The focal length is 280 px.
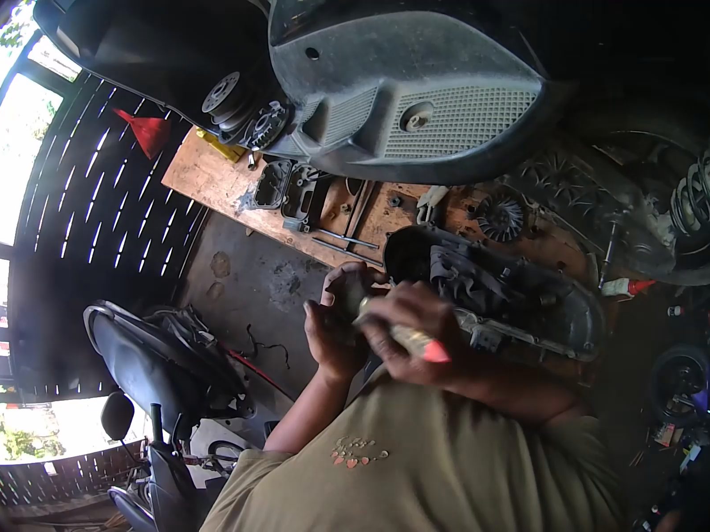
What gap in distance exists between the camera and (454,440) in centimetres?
20.2

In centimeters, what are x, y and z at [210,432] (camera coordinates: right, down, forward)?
(-98.0, 114.6, 142.8)

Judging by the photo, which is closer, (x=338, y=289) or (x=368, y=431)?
(x=368, y=431)

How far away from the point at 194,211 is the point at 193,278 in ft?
1.583

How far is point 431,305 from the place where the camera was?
0.234 m

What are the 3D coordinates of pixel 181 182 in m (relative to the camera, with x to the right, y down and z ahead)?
(-0.673, -0.329, 0.875)

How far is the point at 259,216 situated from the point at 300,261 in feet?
2.576

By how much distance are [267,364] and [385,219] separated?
111.7 centimetres

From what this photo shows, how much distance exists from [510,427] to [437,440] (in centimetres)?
7.6

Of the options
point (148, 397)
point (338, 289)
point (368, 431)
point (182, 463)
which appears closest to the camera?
point (368, 431)

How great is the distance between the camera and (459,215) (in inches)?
23.15

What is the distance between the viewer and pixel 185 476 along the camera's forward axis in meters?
0.430

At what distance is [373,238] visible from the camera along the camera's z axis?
0.633 m

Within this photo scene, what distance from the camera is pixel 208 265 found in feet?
5.528

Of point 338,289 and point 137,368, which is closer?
point 338,289

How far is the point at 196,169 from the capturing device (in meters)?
0.865

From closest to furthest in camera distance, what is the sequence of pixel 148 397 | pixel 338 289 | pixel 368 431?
1. pixel 368 431
2. pixel 338 289
3. pixel 148 397

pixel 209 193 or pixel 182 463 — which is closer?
pixel 182 463

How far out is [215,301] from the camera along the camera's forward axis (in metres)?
1.641

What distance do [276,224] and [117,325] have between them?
940 mm

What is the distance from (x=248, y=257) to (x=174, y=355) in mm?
809

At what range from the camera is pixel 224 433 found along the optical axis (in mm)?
1397

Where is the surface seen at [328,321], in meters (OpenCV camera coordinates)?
(-0.028, 0.059, 0.289)
